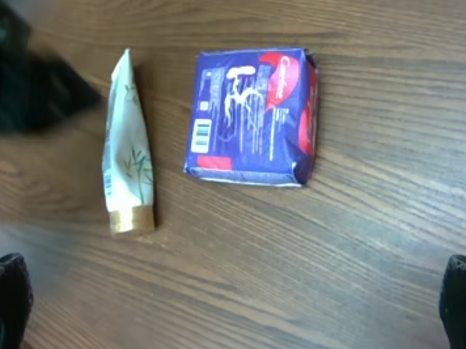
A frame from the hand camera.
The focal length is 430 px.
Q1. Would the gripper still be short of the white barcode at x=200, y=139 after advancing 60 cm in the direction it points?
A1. No

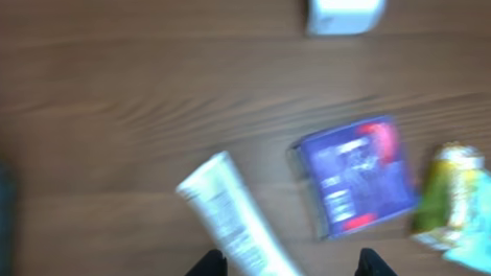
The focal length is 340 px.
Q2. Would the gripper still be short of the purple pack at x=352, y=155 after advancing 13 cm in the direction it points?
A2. Yes

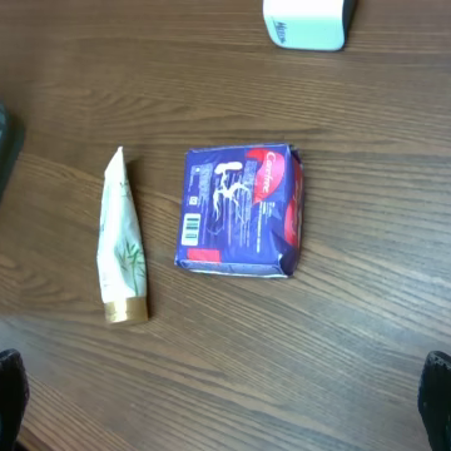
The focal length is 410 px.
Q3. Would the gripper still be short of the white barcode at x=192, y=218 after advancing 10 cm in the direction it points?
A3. Yes

